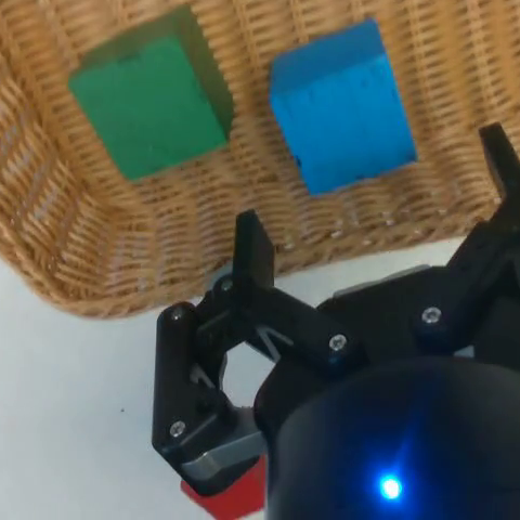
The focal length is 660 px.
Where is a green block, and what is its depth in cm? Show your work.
Location: (152, 92)
Edges: (123, 34), (183, 160)
Apparent size = sqrt((183 - 123)**2 + (160 - 34)**2) = 140 px
Physical size ~ 6.1 cm
Depth = focal length * physical size / apparent size = 660 * 6.1 / 140 = 28.8 cm
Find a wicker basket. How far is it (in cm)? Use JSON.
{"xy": [104, 244], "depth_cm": 35.3}
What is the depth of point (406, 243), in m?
0.307
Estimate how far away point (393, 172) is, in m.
0.324
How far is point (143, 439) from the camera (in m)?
0.482
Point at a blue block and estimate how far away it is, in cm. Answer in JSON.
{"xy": [337, 107], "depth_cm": 26.7}
